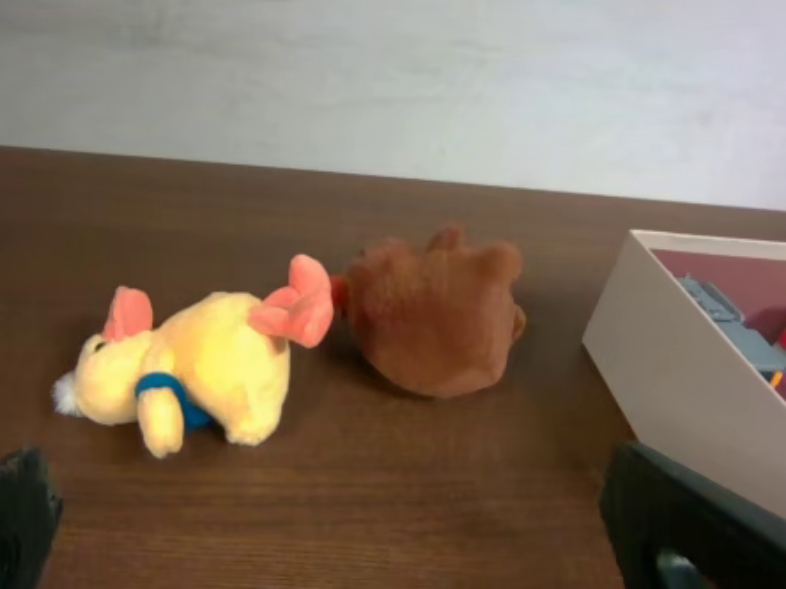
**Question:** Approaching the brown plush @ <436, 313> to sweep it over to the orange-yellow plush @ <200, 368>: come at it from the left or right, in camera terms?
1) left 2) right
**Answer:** 2

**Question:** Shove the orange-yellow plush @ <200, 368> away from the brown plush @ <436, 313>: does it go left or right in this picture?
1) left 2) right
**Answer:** 1

